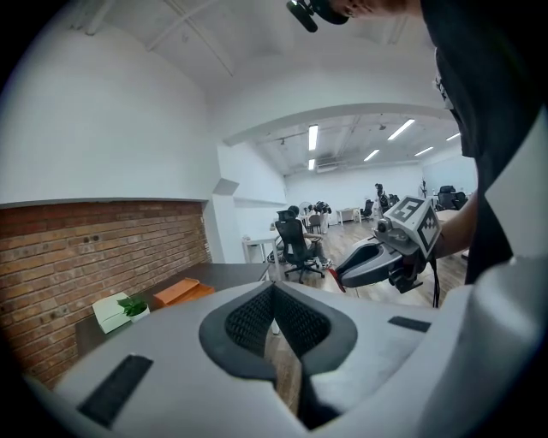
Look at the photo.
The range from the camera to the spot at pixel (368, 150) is 4.643 meters.
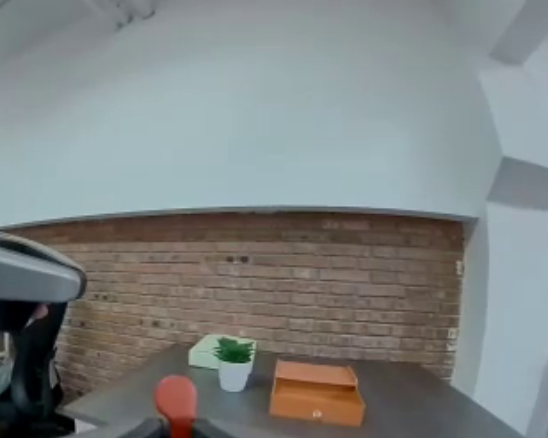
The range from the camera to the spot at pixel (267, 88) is 1.383 meters.
